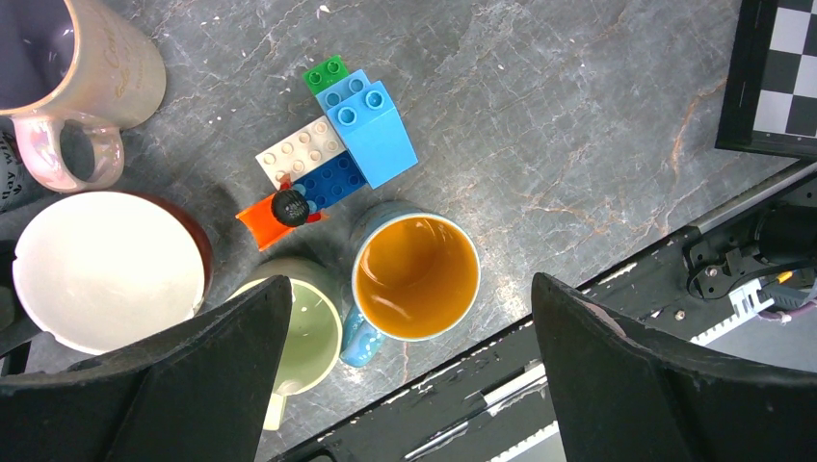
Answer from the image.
Compute the distance along the gripper's forward axis from the finger tips to the pink-beige mug at (83,67). (in mm)
131 millimeters.
How far do I shift left or right to line up with the pink-beige mug at (83,67), in mm?
176 millimeters left.
